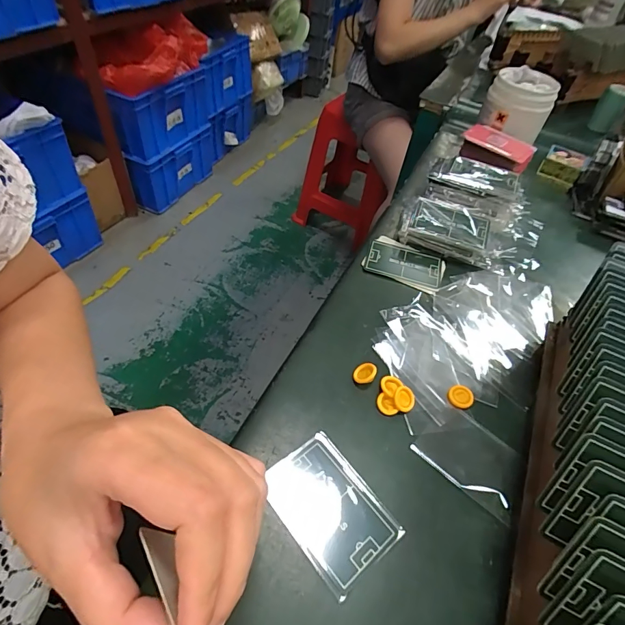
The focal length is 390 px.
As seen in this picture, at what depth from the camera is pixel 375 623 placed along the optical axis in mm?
232

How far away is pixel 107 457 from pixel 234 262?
137.2 centimetres

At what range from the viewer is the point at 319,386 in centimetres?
33.6

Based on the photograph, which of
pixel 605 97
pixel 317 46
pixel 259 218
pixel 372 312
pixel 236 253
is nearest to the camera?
pixel 372 312

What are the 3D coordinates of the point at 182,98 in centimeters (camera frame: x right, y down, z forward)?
(-49.0, -80.4, 147.8)

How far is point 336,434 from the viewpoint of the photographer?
12.15 inches

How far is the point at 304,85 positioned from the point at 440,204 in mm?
2479

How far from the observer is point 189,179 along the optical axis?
1709mm

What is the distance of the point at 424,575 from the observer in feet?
0.829

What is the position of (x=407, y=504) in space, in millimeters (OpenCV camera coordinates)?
(68, 137, 281)

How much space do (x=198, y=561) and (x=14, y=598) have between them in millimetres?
271

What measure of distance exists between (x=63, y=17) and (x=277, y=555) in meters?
1.394

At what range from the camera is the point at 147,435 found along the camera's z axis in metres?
0.150

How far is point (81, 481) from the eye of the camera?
0.462 ft

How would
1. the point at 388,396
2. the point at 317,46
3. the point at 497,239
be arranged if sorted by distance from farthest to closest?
1. the point at 317,46
2. the point at 497,239
3. the point at 388,396

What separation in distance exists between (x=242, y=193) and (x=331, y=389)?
1662mm

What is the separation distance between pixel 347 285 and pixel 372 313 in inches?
1.72

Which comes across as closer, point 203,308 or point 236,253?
point 203,308

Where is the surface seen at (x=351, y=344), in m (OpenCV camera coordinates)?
(0.037, 0.030, 0.367)

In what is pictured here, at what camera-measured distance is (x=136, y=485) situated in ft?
0.445

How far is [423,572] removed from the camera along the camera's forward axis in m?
0.254

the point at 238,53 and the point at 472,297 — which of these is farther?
the point at 238,53

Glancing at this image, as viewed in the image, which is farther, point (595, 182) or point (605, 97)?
point (605, 97)
